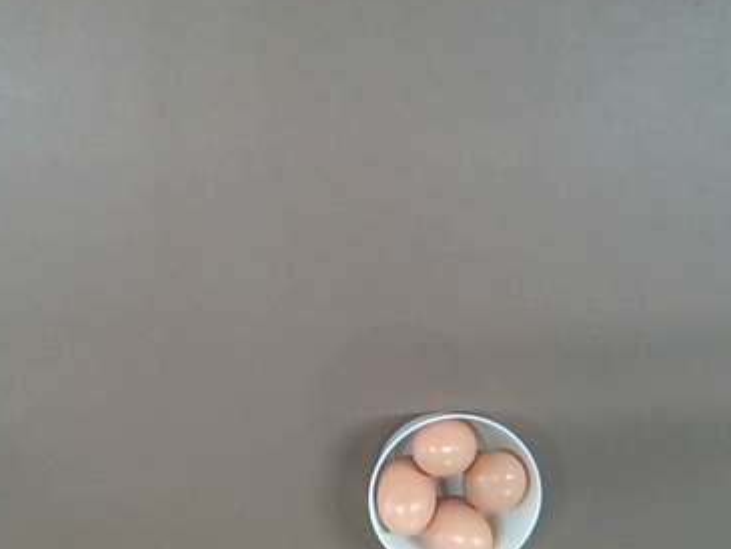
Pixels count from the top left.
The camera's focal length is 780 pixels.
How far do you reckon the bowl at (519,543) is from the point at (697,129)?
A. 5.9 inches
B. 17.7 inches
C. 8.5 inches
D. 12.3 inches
D
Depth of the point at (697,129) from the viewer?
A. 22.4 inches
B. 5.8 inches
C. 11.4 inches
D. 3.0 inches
A
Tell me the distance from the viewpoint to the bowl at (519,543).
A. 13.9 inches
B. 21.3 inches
B
